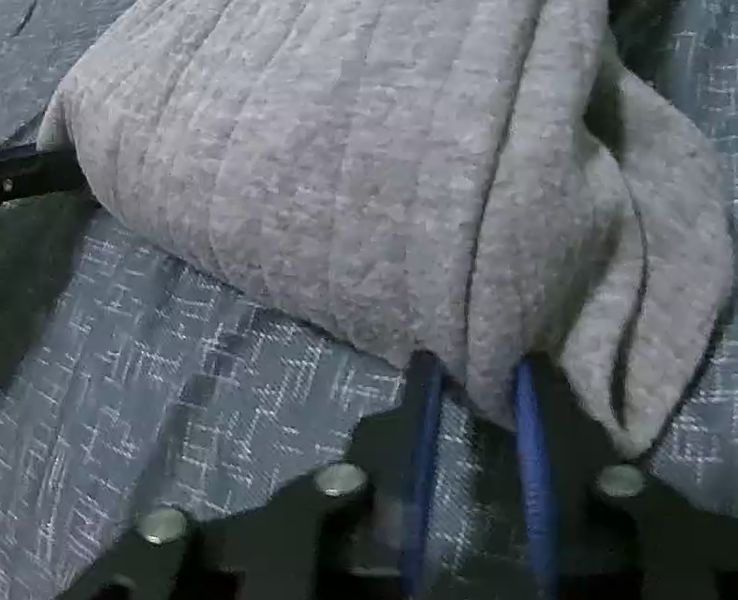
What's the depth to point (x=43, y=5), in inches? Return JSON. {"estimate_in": 14.6}
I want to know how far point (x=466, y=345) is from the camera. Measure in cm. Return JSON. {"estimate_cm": 11.7}
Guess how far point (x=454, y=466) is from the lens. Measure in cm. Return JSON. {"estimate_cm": 13.8}
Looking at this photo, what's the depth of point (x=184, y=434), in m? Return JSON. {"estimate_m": 0.171}
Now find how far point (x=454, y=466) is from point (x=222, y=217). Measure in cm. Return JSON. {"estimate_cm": 8.6}
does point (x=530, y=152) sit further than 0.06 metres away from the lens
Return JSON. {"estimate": true}
